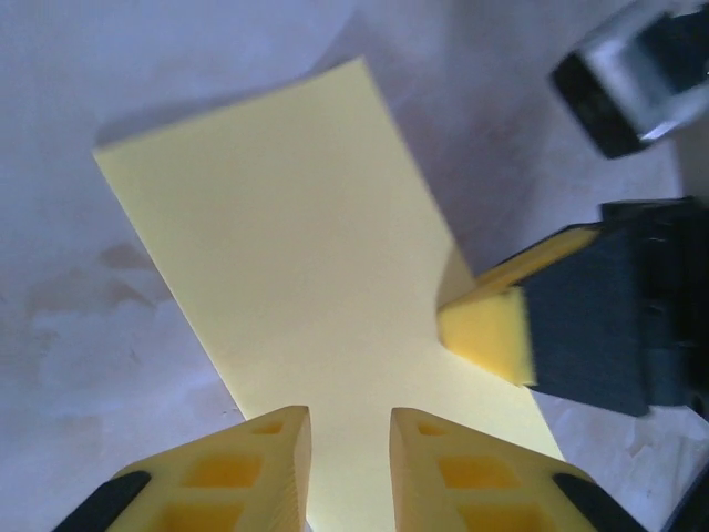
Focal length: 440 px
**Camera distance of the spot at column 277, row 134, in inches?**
5.9 inches

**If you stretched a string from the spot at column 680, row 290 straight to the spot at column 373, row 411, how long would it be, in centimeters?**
10.9 centimeters

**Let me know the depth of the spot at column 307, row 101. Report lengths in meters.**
0.155 meters

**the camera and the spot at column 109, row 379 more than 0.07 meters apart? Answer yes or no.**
Yes

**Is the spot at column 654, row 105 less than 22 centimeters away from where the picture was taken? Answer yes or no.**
Yes

